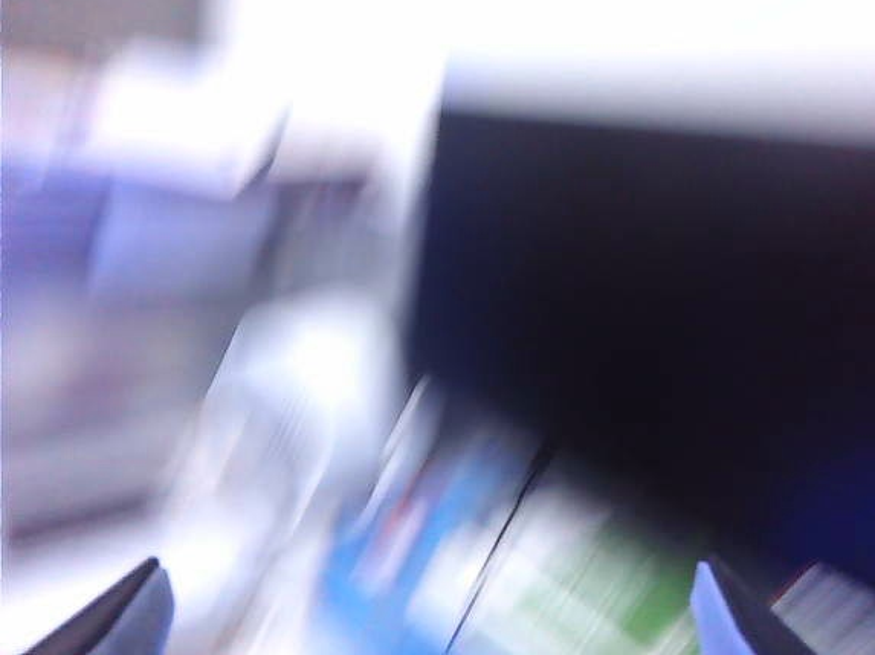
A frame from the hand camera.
[request] Need the left-right offset of the black monitor at column 730, row 319 wrt the fingertips. Report lengths in mm.
[reply] Right 162 millimetres.
[request] What's the forward offset of the black monitor at column 730, row 319 from the fingertips along the tool axis? Report lengths in mm.
[reply] 337 millimetres.
